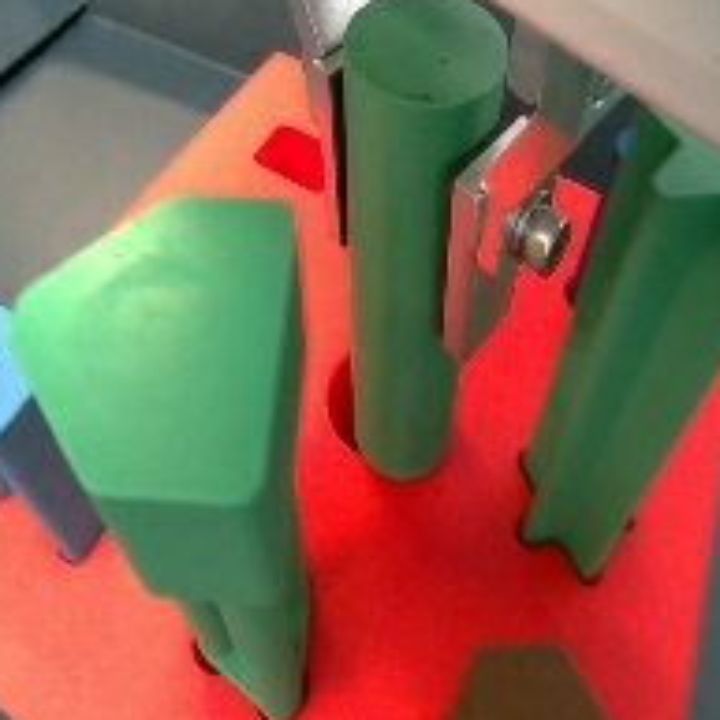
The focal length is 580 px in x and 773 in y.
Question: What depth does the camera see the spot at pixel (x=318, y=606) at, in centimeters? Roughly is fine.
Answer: 16

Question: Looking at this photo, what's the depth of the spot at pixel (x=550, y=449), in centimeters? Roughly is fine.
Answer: 17

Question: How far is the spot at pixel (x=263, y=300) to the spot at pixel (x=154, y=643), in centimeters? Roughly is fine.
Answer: 11

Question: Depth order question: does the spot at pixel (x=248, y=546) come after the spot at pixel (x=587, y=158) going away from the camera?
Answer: No.

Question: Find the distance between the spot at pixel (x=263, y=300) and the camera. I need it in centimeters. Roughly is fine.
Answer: 8

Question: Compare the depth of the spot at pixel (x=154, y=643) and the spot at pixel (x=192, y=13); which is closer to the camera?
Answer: spot at pixel (x=154, y=643)

